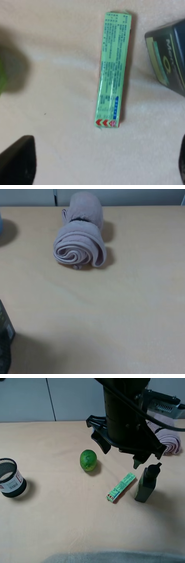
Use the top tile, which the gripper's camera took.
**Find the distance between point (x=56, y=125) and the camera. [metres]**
Around 0.286 m.

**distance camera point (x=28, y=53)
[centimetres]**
I'd estimate 26.8 cm.

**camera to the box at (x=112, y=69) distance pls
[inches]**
10.0 in from the camera.

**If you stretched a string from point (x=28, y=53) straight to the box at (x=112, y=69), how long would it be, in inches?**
3.8 in

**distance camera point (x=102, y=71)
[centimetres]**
That's 25.5 cm.

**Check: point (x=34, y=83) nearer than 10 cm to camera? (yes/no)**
No

